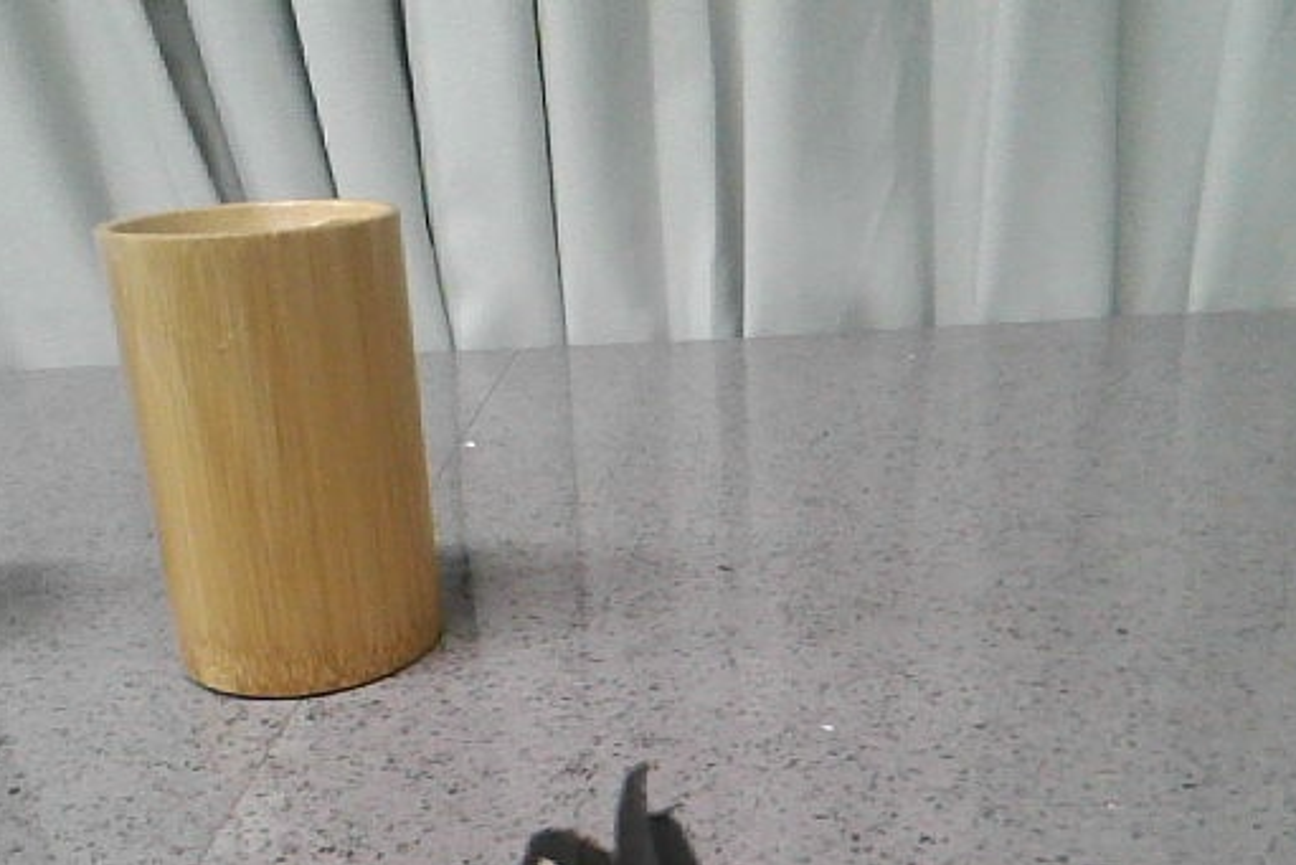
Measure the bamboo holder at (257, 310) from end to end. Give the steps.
Actual size: about 15.0 cm
Edge pixels: (244, 203), (306, 694)
Size in pixels = sqrt((306 - 244)^2 + (694 - 203)^2) = 495 px
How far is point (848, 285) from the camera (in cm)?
74.0
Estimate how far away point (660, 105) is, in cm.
71.6
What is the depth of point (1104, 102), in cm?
67.6
